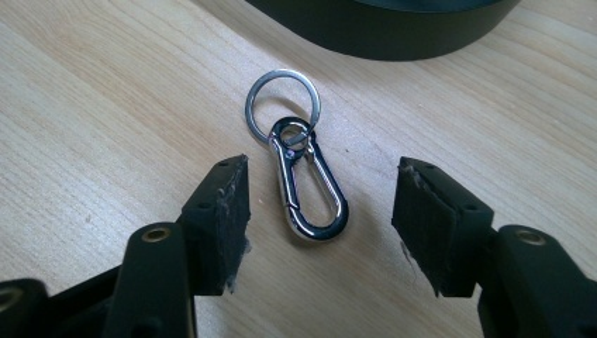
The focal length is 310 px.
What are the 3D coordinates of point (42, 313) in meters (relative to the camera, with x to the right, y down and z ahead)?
(-0.044, 0.025, 0.053)

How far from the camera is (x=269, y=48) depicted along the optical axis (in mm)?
134

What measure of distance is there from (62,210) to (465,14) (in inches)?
6.44

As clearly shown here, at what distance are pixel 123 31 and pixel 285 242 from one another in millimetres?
114

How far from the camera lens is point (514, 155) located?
5.01 inches

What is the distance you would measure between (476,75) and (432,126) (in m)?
0.034

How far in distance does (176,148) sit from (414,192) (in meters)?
0.089

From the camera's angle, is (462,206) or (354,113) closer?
(462,206)

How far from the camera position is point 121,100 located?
0.407ft

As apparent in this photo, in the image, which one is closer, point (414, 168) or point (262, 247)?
point (414, 168)

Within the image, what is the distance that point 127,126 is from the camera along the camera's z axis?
122 millimetres

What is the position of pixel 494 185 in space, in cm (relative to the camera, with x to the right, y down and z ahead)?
(8.0, 0.7, 12.3)

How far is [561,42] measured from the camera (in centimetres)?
14.3

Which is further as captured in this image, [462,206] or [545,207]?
[545,207]

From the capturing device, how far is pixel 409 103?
0.131 metres

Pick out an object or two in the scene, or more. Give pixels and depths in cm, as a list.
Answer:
- clip [307, 190]: 11.9 cm

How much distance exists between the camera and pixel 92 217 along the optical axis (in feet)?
0.367

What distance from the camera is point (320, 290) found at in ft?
0.359
